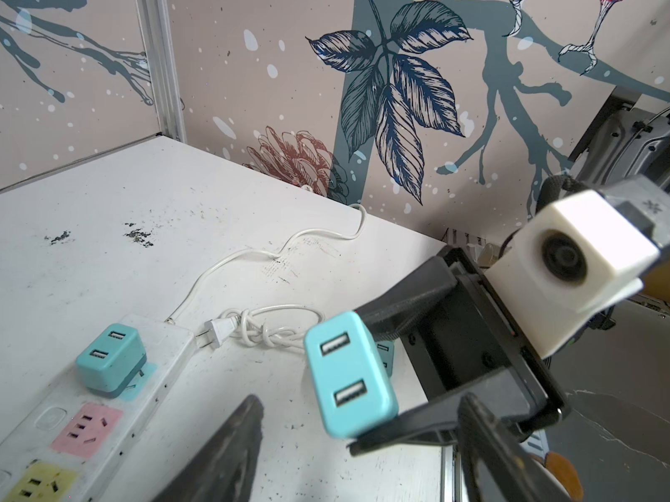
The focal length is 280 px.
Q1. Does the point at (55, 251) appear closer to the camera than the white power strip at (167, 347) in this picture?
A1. no

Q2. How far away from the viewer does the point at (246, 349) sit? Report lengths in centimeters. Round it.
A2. Depth: 36 cm.

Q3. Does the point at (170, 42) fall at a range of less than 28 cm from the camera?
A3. no

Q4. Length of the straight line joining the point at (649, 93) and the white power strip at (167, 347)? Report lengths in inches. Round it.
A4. approx 29 in

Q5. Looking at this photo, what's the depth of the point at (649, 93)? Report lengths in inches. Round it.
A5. The camera is 15 in from the point at (649, 93).

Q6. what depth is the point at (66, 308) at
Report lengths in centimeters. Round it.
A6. Looks like 36 cm.

